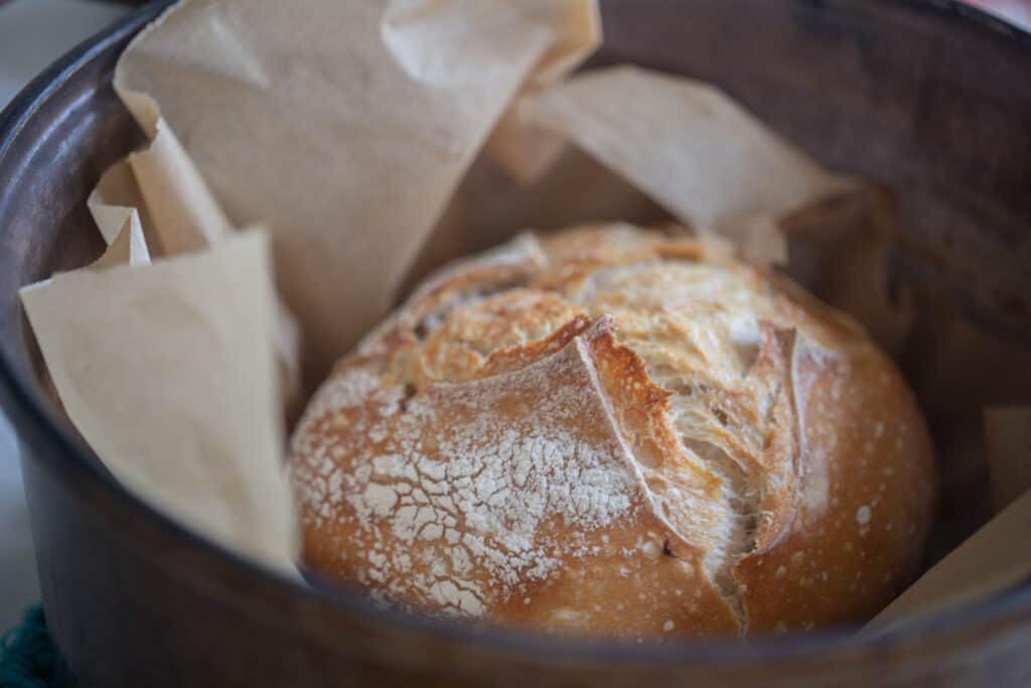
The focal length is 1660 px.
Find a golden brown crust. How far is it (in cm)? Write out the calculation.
Location: (615, 446)
Edge pixels: (296, 436), (930, 462)
Size in pixels = √((930 - 296)² + (462 - 436)²) = 635 px
True size ≈ 19.0 cm
Distance from the camera = focal length × true size / size in pixels = 1660 × 19.0 / 635 = 49.7 cm
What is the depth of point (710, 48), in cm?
63.6
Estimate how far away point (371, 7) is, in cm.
55.1
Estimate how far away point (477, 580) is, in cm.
47.1
